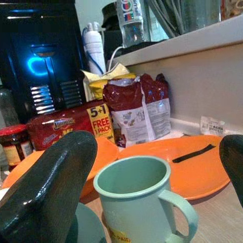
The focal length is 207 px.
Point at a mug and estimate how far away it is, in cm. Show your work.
Pixel: (135, 203)
Edges: (100, 199), (185, 199)
Apparent span = 185 − 100 = 85 px
Actual span ≈ 8.5 cm
Depth = focal length × actual span ÷ apparent span = 207 × 8.5 ÷ 85 = 20.7 cm
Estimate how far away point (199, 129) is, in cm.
49.4
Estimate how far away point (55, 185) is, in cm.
6.4
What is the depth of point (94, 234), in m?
0.222
